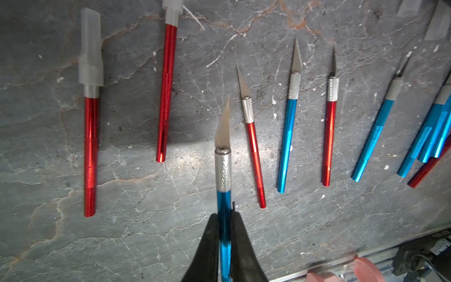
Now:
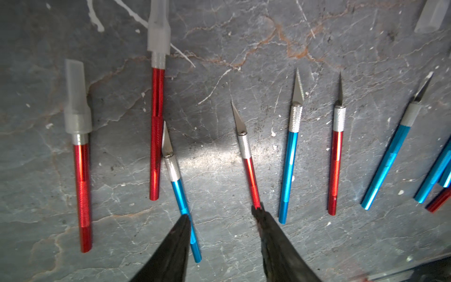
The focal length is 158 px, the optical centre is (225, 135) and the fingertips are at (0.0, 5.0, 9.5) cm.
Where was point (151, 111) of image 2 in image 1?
[162, 69]
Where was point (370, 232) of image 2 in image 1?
[359, 207]
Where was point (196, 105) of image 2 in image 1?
[204, 67]
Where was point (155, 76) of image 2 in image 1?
[168, 33]
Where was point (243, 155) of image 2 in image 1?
[247, 121]
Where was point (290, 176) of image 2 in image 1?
[288, 145]
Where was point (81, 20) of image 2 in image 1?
out of view
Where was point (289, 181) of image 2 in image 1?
[287, 149]
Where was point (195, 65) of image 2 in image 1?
[204, 28]
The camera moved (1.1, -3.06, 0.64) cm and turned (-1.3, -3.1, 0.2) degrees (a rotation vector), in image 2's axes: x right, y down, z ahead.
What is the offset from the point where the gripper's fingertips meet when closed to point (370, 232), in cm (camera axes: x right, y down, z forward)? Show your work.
In image 1: (359, 207)
Lens distortion: small
Corrected for the turn = (359, 207) rotated by (1.3, 3.1, -0.2) degrees = (373, 206)
Shift in y = 206 - 232 = -26 px
Pixels from centre = 206 - 135 = 71 px
Depth = (focal length * move down - pixels from centre * move ahead) / shift = (158 * (-3.06) - 71 * 0.64) / (-26) = (-483.48 - 45.44) / (-26) = -528.92 / (-26) = 20.3 cm
Right of the camera ~ 18.7 cm
Down from the camera ~ 11.8 cm
Offset = (right, down, depth) - fingertips = (18.7, 11.8, 20.3) - (0.0, 5.0, 9.5) = (18.7, 6.8, 10.8) cm
Would the fingertips close on that exact spot? no
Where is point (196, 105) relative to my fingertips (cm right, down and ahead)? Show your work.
In image 1: (204, 67)
Lens distortion: small, but non-square pixels can throw off triangulation
Depth by eye ~ 11.4 cm
Right of the camera ~ -2.1 cm
Down from the camera ~ -2.0 cm
Offset = (right, down, depth) - fingertips = (-2.1, -2.0, 11.4) - (0.0, 5.0, 9.5) = (-2.1, -7.0, 1.9) cm
Would the fingertips close on that exact spot? no
